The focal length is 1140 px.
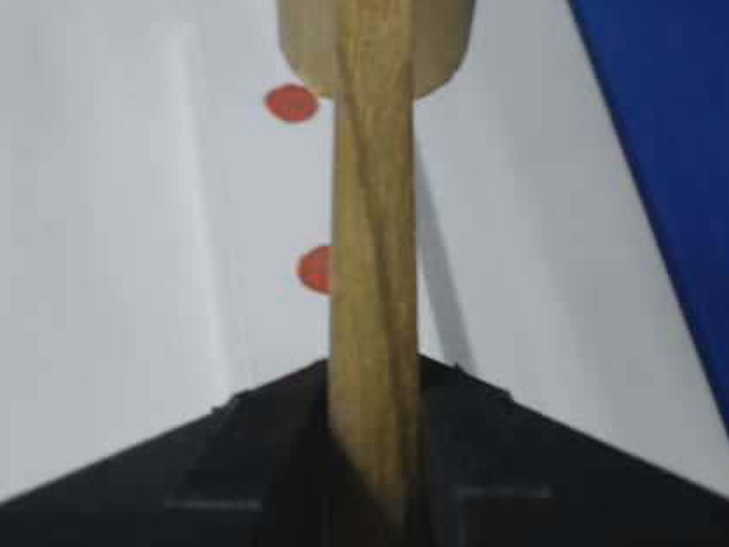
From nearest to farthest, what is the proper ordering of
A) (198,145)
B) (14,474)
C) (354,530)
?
(354,530), (14,474), (198,145)

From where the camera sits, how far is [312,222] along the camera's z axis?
336 millimetres

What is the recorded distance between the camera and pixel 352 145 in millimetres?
132

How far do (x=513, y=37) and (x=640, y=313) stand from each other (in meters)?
0.112

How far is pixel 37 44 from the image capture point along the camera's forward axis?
0.382 metres

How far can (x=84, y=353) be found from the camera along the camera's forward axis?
0.328 meters

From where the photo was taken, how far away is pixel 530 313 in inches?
13.53

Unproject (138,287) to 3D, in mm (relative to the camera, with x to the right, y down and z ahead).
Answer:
(-67, 4, 340)

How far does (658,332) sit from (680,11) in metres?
0.136

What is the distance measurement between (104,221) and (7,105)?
0.055 metres

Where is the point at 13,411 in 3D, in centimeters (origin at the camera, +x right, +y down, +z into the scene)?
(-9.8, 3.9, 31.8)

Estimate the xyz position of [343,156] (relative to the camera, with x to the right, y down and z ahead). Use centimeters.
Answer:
(-0.2, -1.4, 13.2)

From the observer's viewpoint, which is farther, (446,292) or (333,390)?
(446,292)

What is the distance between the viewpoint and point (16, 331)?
33.1 centimetres

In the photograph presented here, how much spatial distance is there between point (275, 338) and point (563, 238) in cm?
10.1

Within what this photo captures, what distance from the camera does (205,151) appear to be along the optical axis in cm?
35.8

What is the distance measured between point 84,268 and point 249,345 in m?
0.062

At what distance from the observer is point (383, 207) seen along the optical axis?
12.9cm

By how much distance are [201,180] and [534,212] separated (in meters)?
0.106

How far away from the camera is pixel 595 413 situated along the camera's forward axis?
0.329m

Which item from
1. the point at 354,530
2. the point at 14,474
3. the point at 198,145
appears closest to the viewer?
the point at 354,530

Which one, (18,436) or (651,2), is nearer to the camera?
(18,436)

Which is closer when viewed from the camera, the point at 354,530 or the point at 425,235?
the point at 354,530
